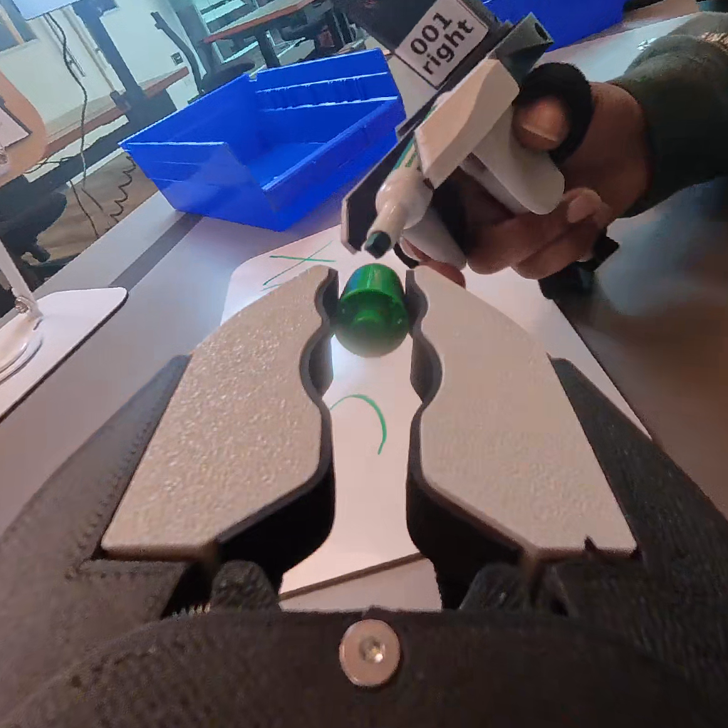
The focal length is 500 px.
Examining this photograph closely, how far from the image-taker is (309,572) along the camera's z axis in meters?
0.230

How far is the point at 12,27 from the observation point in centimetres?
421.2

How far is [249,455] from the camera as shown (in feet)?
0.255

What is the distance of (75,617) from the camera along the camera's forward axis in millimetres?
60

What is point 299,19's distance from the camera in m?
3.259

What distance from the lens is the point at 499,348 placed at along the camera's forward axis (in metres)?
0.098

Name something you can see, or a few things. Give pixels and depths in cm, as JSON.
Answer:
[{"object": "green cap", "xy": [371, 314], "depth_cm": 11.5}, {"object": "whiteboard", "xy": [358, 546], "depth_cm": 23.1}]

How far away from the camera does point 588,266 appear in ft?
0.883

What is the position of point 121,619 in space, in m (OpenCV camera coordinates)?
(-0.027, 0.027, 0.060)

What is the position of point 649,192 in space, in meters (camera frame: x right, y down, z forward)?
(0.153, -0.094, 0.257)

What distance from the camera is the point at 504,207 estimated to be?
0.223 meters
